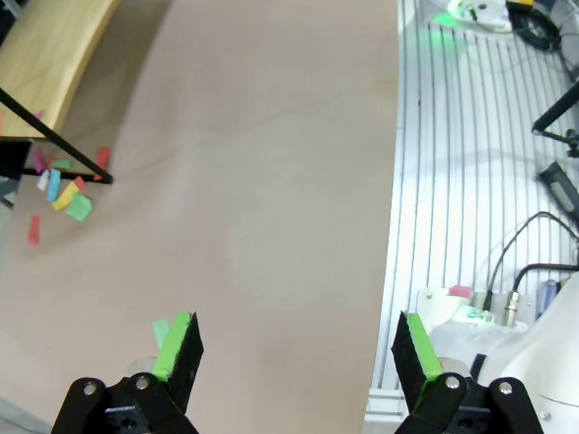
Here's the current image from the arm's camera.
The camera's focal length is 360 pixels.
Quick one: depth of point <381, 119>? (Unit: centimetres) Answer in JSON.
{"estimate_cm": 49.3}
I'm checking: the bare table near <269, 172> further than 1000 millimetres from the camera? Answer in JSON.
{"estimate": false}
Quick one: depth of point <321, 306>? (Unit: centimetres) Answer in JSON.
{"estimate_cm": 43.8}
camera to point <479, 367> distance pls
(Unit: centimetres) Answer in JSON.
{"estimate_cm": 35.5}
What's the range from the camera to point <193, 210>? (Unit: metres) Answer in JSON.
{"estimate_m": 0.468}
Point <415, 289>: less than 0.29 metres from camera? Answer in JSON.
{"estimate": false}
